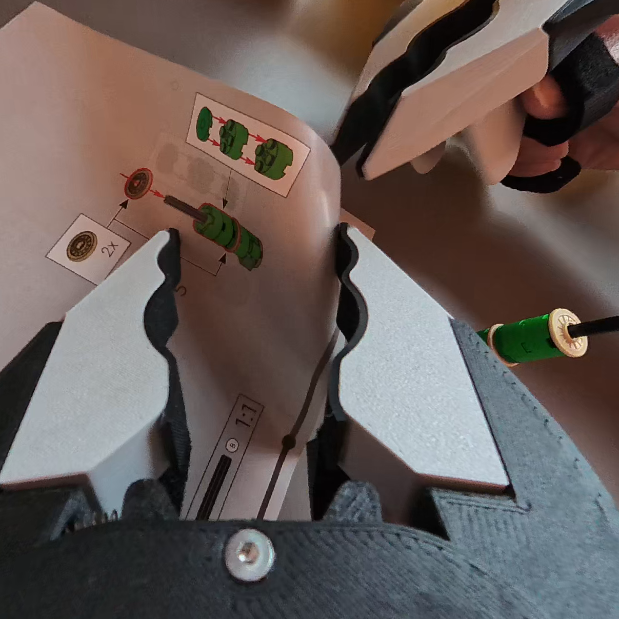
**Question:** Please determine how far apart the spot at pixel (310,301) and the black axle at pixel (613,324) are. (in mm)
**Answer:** Approximately 100 mm.

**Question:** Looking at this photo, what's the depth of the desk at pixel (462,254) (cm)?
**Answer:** About 22.8 cm from the camera.

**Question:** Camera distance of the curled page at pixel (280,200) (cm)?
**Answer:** Roughly 12.9 cm from the viewpoint.

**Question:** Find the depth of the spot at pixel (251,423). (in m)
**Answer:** I'd say 0.149 m.

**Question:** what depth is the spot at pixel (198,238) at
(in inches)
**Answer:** Approximately 5.7 in.

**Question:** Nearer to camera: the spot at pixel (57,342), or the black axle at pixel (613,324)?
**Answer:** That's the spot at pixel (57,342).

